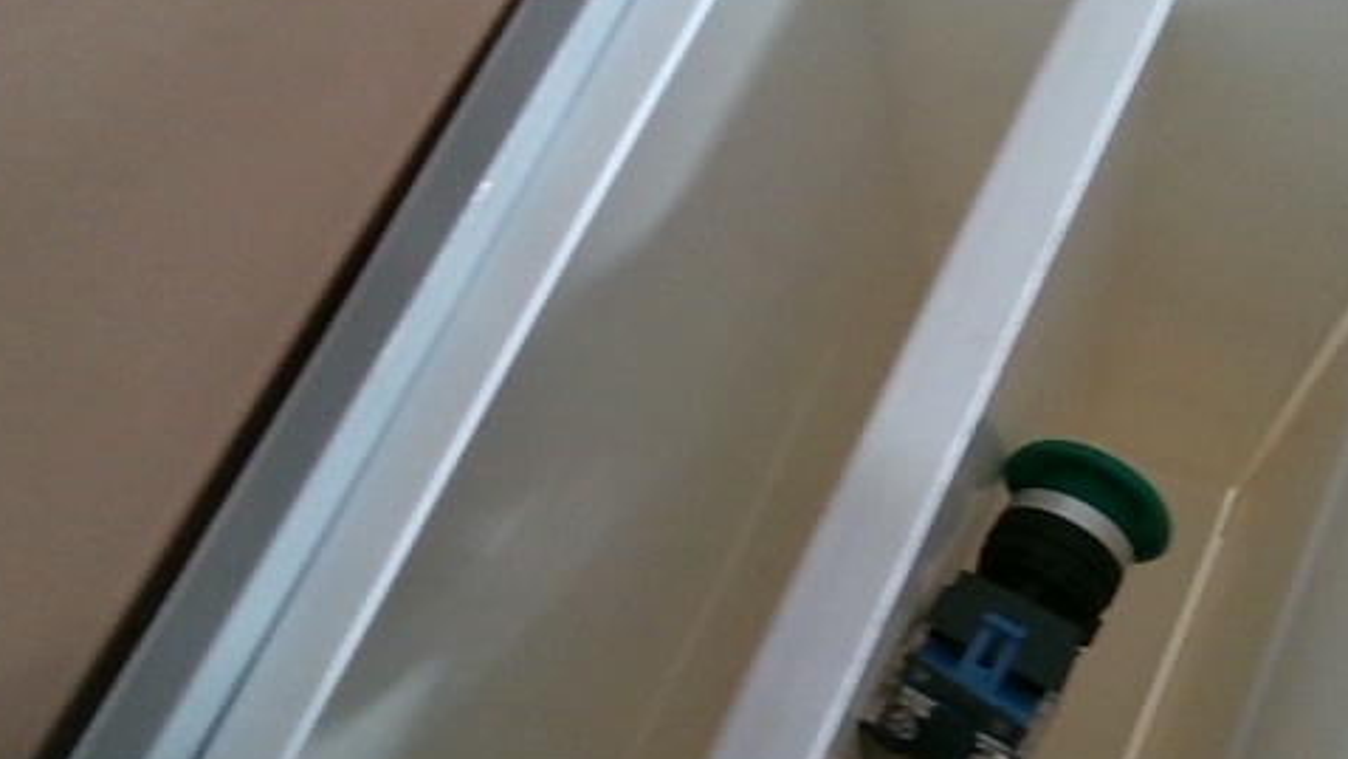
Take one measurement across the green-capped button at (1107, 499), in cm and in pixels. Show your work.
Actual size ≈ 3.5 cm
Opposite edges: (1020, 451), (1168, 532)
Size in the image = √((1168 − 1020)² + (532 − 451)²) = 169 px
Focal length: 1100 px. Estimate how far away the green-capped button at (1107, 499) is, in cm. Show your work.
Depth = focal length × actual size / size in the image = 1100 × 3.5 / 169 = 22.8 cm
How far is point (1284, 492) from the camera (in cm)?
29.1
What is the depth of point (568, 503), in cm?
21.1
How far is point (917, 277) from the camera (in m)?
0.345
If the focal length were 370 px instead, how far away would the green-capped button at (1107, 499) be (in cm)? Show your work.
Depth = focal length × actual size / size in the image = 370 × 3.5 / 169 = 7.7 cm
